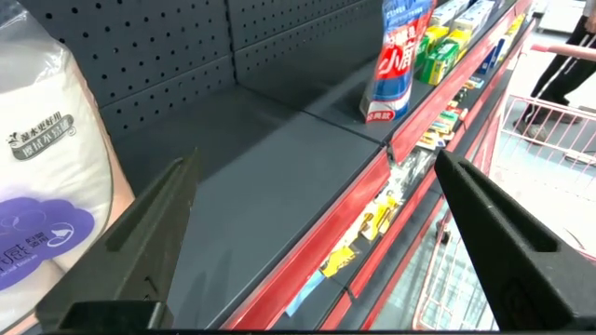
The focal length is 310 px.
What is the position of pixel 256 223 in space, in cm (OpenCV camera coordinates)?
(-4.5, 5.6, 33.6)

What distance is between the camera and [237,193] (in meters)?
0.37

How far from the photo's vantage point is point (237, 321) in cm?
26.4

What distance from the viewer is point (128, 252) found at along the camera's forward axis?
0.08 meters

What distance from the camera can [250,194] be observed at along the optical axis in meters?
0.37

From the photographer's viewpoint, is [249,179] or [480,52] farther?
[480,52]

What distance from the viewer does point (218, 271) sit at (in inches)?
11.66

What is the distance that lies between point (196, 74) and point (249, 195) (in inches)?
10.93

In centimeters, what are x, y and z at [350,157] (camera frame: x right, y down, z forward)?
(7.1, -2.0, 41.1)

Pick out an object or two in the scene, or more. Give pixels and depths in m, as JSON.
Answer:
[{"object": "bare grey shelf board", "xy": [279, 177], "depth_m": 0.388}, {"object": "white tissue pack", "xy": [47, 186], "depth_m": 0.219}]

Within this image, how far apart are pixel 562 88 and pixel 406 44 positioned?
6.737ft

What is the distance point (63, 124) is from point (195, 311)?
181 mm

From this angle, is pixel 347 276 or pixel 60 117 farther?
pixel 347 276

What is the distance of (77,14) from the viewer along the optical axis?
14.68 inches

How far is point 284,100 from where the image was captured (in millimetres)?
528

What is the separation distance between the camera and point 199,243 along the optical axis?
32.2cm

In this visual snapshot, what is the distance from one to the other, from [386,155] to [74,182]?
0.36m

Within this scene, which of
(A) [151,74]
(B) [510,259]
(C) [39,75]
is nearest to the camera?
(B) [510,259]
